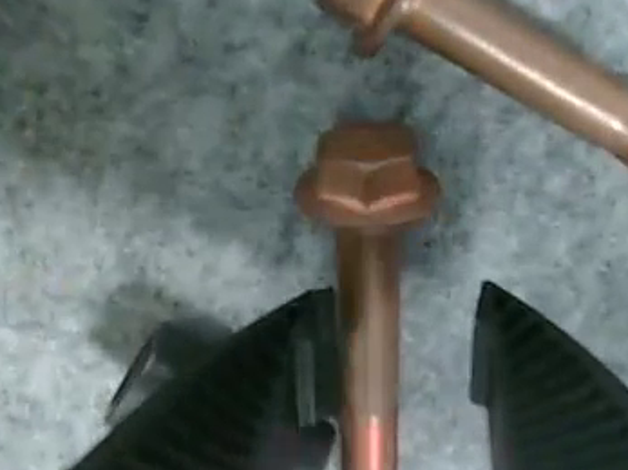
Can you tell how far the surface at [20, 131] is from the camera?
128 millimetres

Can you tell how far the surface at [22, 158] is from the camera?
130 millimetres

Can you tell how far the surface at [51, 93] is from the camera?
125 millimetres

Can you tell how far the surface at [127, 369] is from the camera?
146 millimetres

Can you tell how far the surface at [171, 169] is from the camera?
129 millimetres

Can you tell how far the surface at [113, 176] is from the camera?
130 millimetres

